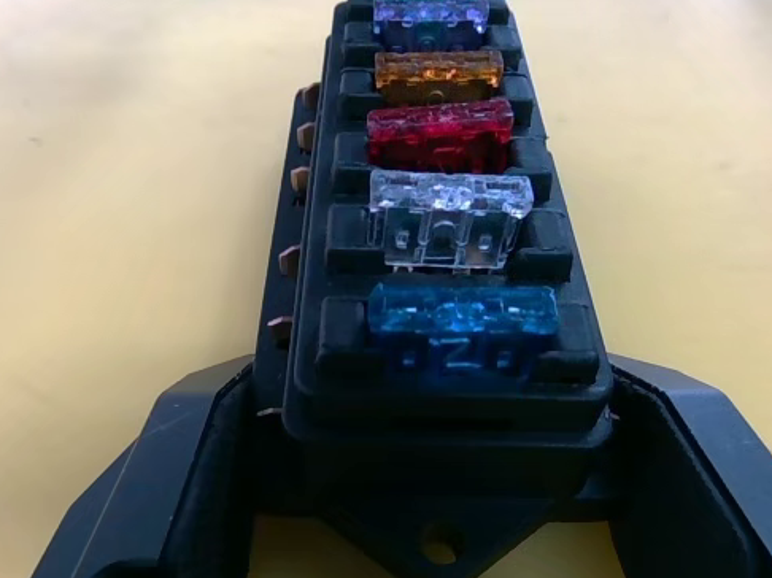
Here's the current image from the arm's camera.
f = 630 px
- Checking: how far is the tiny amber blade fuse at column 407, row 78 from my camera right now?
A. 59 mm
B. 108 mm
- B
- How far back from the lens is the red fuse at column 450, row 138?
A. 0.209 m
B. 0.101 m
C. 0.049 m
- B
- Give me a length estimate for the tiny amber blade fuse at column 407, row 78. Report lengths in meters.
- 0.022 m
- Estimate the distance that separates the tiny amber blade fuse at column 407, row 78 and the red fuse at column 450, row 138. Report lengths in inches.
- 0.6 in
